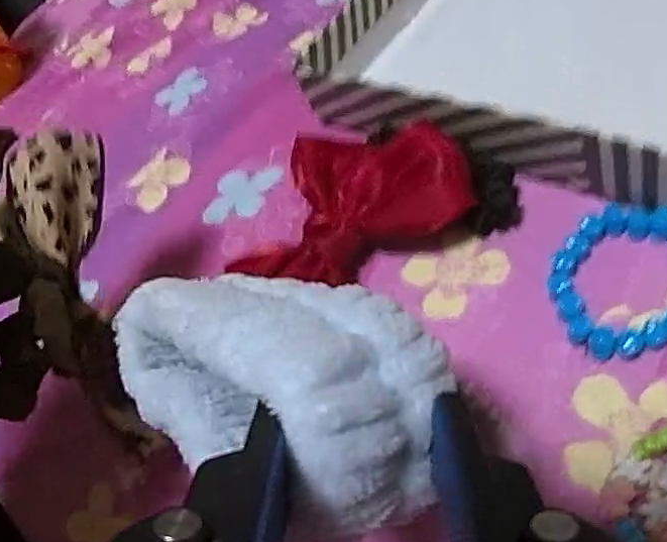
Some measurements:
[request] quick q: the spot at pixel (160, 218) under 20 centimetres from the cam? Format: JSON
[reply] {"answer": false}
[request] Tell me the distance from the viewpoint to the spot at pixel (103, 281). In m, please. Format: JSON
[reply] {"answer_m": 0.306}
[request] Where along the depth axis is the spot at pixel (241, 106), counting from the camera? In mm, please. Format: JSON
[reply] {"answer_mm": 339}
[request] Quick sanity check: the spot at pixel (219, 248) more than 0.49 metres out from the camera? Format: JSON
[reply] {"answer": false}
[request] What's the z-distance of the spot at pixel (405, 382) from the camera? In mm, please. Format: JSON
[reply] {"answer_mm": 111}
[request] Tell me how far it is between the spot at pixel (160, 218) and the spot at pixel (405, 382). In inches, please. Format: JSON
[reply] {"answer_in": 9.2}
